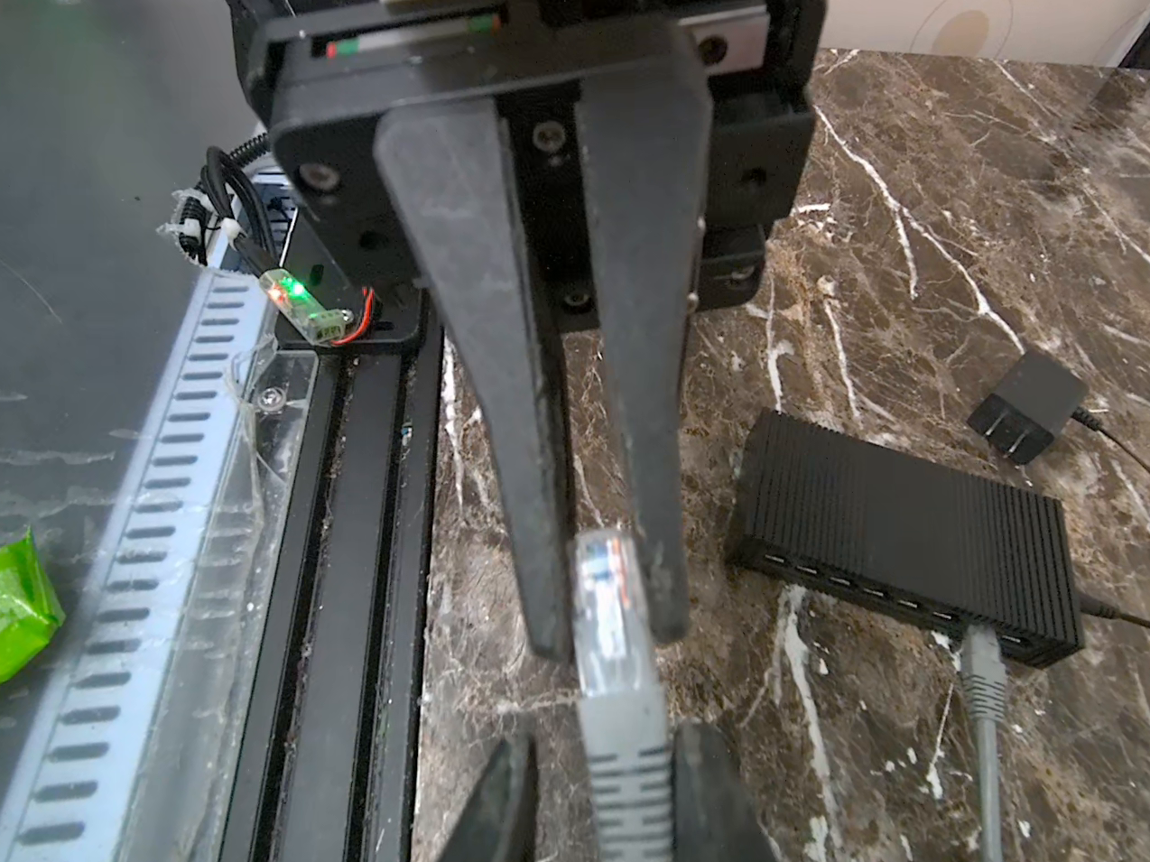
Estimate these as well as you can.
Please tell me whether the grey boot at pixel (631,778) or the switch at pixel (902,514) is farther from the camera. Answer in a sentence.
Between the grey boot at pixel (631,778) and the switch at pixel (902,514), the one lying at greater depth is the switch.
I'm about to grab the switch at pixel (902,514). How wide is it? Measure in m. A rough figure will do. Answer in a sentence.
The real width of the switch at pixel (902,514) is roughly 0.07 m.
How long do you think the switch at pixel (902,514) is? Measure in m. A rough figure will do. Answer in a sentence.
The true length of the switch at pixel (902,514), not its pixel size, is 0.15 m.
